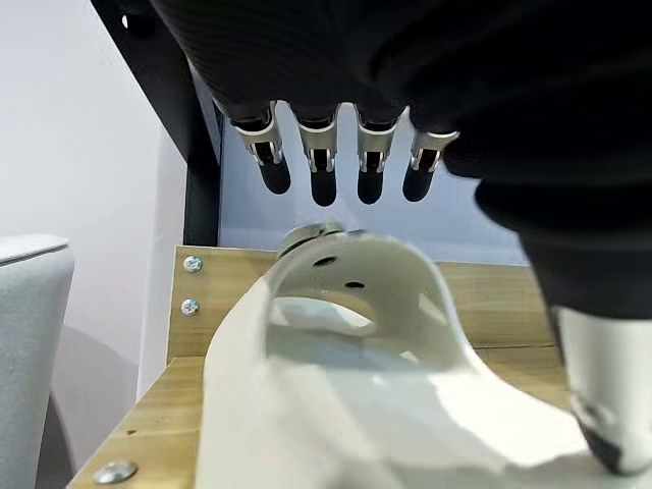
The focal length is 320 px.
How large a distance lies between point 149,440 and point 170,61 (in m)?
0.173

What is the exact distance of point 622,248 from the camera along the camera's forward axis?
5.0 centimetres

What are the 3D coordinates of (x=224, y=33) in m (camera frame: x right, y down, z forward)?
(-0.022, -0.046, 0.064)

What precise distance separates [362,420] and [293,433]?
2.7 centimetres

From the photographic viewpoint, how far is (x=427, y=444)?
4.21 inches

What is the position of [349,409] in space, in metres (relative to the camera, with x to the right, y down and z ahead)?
(0.006, 0.055, 0.120)

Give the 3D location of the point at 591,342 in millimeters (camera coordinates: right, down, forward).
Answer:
(50, 15, 62)

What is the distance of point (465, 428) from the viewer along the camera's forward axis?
4.64 inches

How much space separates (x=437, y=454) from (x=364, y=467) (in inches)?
1.04

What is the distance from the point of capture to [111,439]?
118 mm

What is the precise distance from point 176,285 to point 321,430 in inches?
7.90

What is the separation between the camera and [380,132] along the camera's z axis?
6.00 inches

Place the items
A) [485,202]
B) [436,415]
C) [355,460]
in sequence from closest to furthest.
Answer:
[485,202]
[355,460]
[436,415]

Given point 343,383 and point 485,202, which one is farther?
point 343,383

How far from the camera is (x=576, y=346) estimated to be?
65mm

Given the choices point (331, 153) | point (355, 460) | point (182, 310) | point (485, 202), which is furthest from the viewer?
point (182, 310)

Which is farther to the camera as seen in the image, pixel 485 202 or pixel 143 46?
pixel 143 46

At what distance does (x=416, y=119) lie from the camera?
6.5 centimetres

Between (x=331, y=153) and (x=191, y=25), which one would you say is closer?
(x=191, y=25)

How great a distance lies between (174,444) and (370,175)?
0.151m

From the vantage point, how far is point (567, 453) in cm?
9.6

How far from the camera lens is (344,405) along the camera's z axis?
0.120 m
